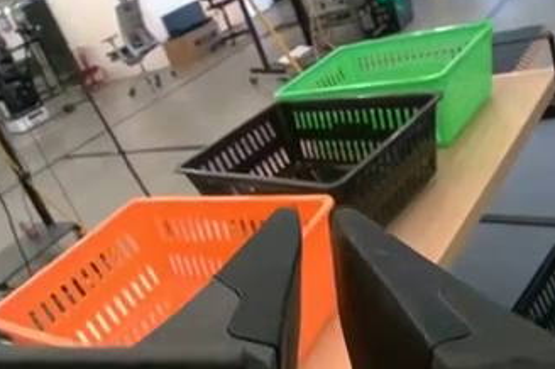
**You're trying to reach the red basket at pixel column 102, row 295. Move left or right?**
left

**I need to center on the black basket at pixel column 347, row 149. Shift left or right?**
right

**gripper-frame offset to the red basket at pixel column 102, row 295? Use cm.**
10.7 left; 14.1 down; 17.3 forward

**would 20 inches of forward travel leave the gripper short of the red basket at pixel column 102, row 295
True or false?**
false

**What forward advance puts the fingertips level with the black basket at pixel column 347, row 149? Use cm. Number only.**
28.4

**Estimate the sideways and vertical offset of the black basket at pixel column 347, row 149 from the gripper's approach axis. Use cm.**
4.9 right; 9.3 down

